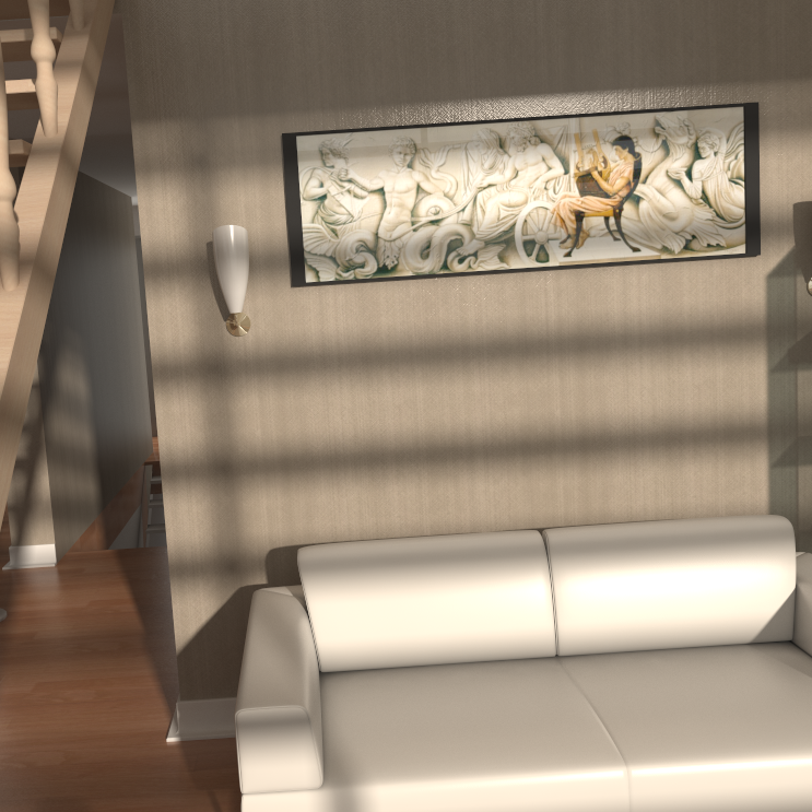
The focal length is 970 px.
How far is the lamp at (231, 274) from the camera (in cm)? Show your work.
Edge pixels: (229, 225), (235, 336)
Real size ≈ 35.6 cm
Apparent size = √((235 − 229)² + (336 − 225)²) = 111 px
Distance from the camera = focal length × real size ÷ apparent size = 970 × 35.6 ÷ 111 = 311.1 cm
